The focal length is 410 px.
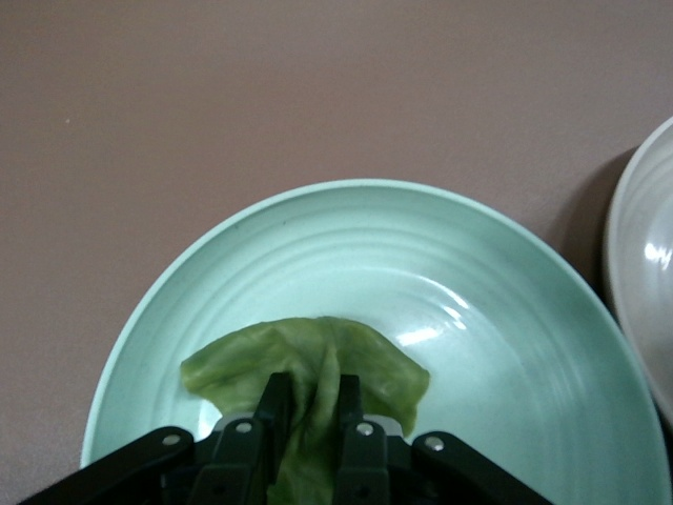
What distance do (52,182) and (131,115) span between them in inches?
1.98

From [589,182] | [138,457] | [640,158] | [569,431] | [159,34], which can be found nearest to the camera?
[138,457]

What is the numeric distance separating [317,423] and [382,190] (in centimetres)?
9.0

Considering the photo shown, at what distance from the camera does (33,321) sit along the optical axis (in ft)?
0.572

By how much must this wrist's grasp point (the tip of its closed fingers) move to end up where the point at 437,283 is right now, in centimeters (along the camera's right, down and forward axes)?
(5.1, -5.1, 0.5)

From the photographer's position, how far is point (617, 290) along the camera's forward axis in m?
0.159

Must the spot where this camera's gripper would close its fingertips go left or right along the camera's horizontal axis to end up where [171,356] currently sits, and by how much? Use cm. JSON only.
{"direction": "left", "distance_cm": 5.4}

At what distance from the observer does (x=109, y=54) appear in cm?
21.7

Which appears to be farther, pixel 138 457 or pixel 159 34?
pixel 159 34

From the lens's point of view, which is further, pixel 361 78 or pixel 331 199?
pixel 361 78

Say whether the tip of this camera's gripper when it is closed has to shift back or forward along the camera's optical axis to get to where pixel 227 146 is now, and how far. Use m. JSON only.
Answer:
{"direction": "forward", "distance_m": 0.037}

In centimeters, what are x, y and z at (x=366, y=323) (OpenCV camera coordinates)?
(1.1, 2.7, 16.6)

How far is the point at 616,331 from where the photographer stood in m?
0.145

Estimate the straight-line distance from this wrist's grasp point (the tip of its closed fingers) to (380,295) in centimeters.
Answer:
5.4

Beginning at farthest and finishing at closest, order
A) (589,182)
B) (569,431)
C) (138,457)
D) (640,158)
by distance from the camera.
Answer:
(589,182), (640,158), (569,431), (138,457)

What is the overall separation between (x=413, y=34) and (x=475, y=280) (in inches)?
5.80

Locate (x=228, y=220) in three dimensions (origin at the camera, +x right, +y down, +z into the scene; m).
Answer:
(-0.043, -0.014, 0.157)

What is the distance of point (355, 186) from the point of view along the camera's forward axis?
16.3cm

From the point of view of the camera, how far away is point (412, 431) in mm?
152

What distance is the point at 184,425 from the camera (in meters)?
0.152

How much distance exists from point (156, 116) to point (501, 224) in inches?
6.84

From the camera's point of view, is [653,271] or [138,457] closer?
[138,457]

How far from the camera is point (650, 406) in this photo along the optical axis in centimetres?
13.7

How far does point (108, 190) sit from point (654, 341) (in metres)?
0.253

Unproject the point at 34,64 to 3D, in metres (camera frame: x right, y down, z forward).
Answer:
(-0.162, -0.102, 0.214)

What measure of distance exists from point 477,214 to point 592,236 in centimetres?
7.4

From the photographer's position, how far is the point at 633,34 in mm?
230
